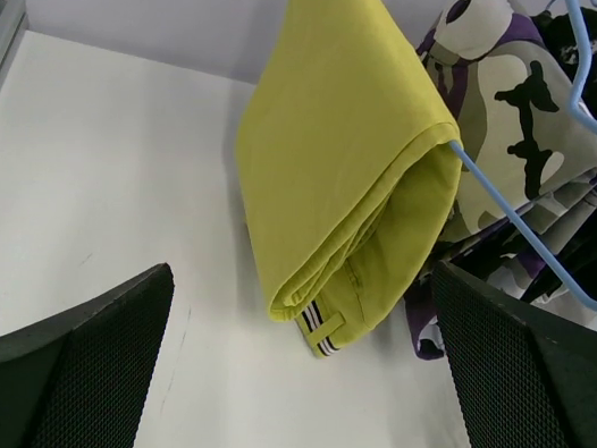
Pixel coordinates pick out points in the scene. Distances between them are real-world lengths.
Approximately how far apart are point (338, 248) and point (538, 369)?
233 mm

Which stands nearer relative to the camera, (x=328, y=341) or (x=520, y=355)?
(x=520, y=355)

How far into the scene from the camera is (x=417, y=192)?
11.24 inches

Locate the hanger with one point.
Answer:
(524,228)

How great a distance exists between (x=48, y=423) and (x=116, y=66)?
0.616 metres

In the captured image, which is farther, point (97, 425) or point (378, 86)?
point (378, 86)

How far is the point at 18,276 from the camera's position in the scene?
0.417 meters

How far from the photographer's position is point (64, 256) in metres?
0.439

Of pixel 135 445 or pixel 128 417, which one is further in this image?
pixel 135 445

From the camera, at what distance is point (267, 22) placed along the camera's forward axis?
0.604 meters

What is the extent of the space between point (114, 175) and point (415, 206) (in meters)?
0.364

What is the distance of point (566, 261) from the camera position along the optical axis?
373 mm

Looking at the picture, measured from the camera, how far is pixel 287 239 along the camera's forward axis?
1.193 feet

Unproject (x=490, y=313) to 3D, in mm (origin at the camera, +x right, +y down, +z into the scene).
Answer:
(46, 21, 104)

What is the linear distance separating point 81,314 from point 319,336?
0.367 m

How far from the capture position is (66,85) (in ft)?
1.834

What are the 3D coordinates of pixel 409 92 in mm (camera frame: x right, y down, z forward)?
(62, -74, 248)

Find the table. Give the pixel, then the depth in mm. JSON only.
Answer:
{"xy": [87, 205], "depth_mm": 478}

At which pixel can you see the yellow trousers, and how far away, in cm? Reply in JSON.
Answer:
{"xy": [347, 171], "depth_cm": 29.3}

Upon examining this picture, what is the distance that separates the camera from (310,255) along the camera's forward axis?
12.84 inches
